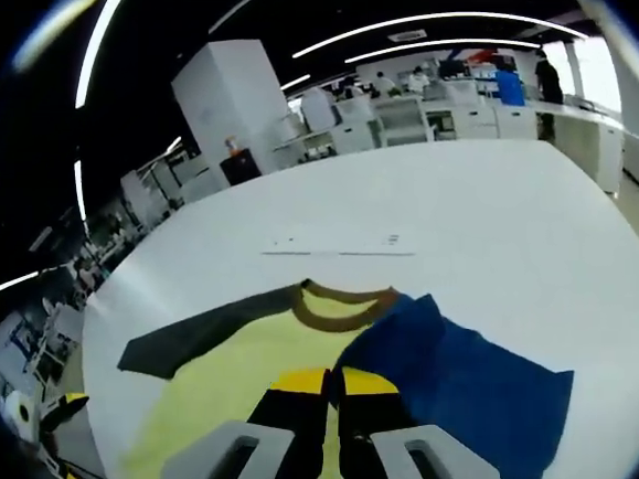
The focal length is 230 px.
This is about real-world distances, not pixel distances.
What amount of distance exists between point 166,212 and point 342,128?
462.7 centimetres

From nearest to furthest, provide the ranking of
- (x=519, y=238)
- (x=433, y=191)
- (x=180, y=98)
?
(x=519, y=238), (x=433, y=191), (x=180, y=98)

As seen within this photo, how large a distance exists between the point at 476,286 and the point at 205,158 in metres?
3.677

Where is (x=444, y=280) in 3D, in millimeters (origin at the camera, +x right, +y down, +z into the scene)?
(145, 46, 241)

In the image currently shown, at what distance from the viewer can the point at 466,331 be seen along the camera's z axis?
0.578 feet

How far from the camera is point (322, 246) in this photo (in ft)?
1.286

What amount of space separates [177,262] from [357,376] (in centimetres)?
72.3

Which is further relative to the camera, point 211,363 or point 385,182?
point 385,182

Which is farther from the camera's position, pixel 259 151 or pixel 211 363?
pixel 259 151

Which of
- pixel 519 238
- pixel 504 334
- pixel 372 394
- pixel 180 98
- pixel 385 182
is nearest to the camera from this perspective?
pixel 372 394

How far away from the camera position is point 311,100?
211.4 cm

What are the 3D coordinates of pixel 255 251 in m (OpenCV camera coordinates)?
(-0.133, 0.023, 0.473)

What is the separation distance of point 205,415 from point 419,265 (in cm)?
31.8

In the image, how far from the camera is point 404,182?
1.595 feet

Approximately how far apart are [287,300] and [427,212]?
0.873 feet

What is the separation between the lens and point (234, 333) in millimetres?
280

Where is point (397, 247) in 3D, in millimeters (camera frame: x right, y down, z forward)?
(111, 11, 320)

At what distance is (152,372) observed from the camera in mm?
275

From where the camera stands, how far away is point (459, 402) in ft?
0.412

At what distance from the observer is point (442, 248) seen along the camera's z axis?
0.930ft

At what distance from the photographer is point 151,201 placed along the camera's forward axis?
171.79 inches

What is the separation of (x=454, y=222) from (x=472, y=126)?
1.846m

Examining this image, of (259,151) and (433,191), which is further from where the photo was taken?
(259,151)
